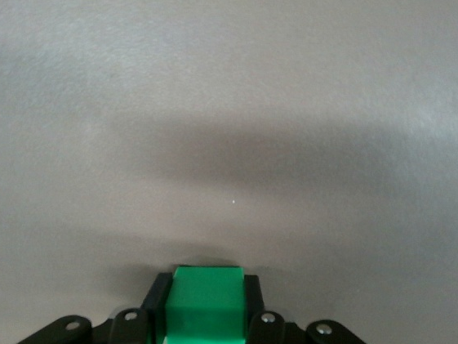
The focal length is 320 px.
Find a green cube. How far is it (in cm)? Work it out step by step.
Position in the image: (205, 303)
Edges: (166, 320), (245, 320)
Span in the image = 245 - 166 = 79 px
True span ≈ 3.1 cm
Depth = focal length × true span / span in the image = 320 × 3.1 / 79 = 12.6 cm
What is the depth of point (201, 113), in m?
0.144
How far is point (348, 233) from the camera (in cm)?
15.5
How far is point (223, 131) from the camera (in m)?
0.146
